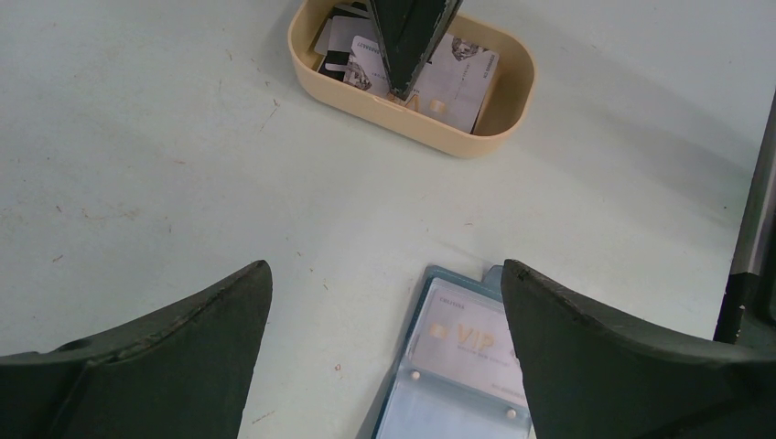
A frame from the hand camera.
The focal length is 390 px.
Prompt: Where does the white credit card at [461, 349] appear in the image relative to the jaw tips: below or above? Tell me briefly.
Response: The white credit card at [461, 349] appears below the jaw tips in the image.

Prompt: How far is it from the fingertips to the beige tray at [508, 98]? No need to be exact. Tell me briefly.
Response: 23 cm in a straight line.

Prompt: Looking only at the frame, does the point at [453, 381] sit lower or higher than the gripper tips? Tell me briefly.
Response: The point at [453, 381] is lower in the frame.

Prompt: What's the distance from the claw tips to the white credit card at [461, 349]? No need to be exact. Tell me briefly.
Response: approx 15 cm

